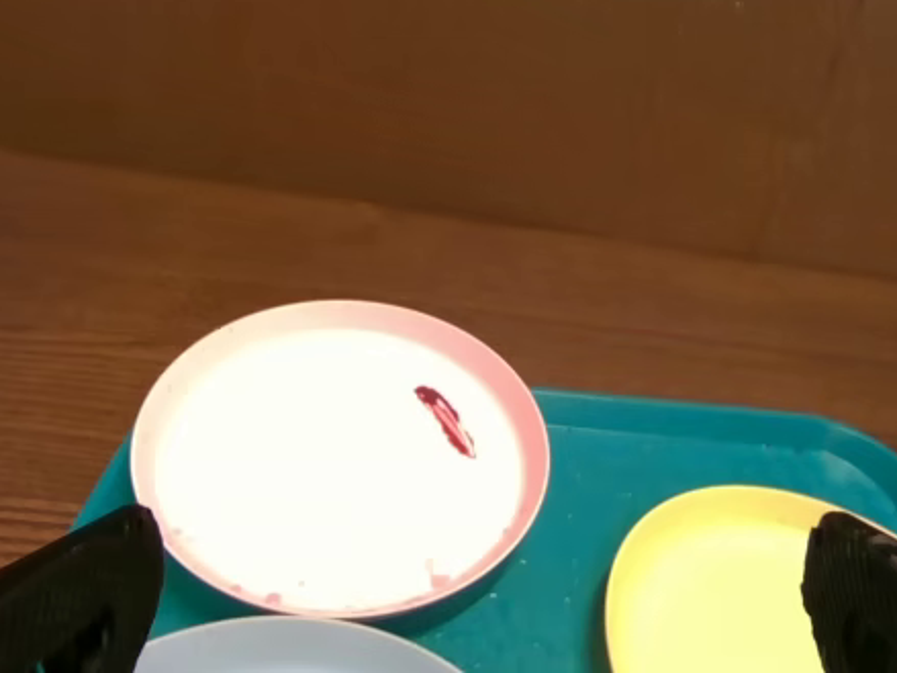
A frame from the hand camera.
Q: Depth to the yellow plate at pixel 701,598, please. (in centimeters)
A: 28.7
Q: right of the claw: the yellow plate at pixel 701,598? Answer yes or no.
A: Yes.
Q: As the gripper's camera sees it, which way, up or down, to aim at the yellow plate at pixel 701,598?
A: down
